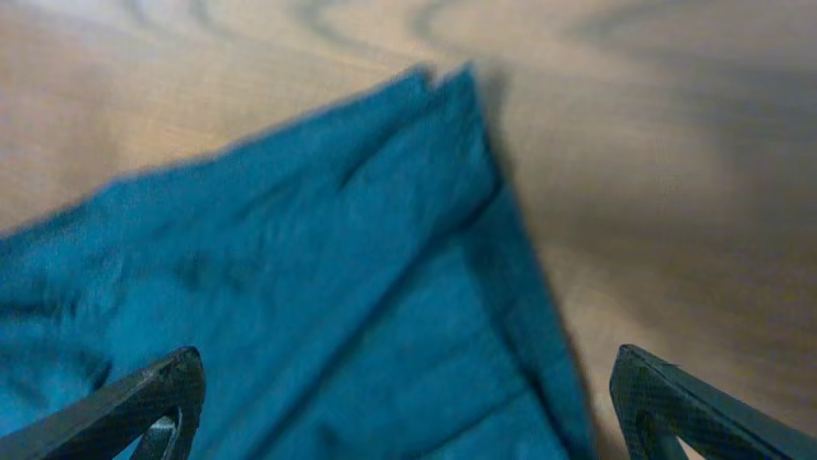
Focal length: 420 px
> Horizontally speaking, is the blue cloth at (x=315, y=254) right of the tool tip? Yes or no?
no
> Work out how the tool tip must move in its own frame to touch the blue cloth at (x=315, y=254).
left by 0.052 m, down by 0.043 m, forward by 0.140 m
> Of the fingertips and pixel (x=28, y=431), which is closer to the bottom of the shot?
pixel (x=28, y=431)
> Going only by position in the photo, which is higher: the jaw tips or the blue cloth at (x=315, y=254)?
the blue cloth at (x=315, y=254)
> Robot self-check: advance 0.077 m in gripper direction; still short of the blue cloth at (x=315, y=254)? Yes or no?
yes
